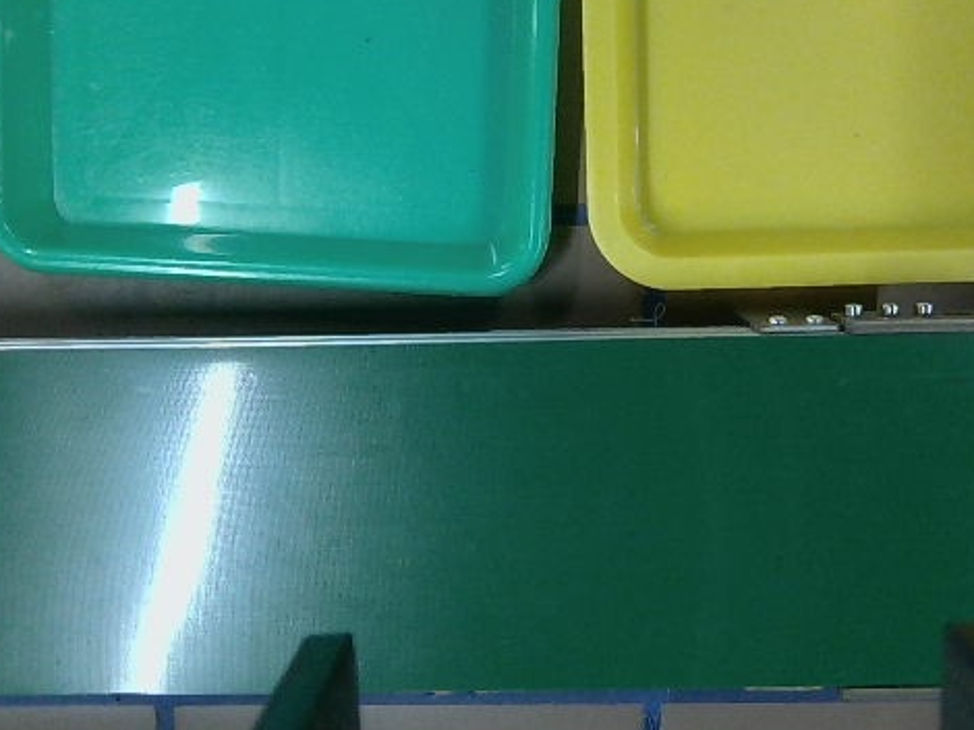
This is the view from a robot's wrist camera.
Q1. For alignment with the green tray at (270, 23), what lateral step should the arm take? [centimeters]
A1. left: 15.0 centimeters

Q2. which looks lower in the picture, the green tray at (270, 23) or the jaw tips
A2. the jaw tips

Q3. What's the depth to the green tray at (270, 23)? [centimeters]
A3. 43.4 centimeters

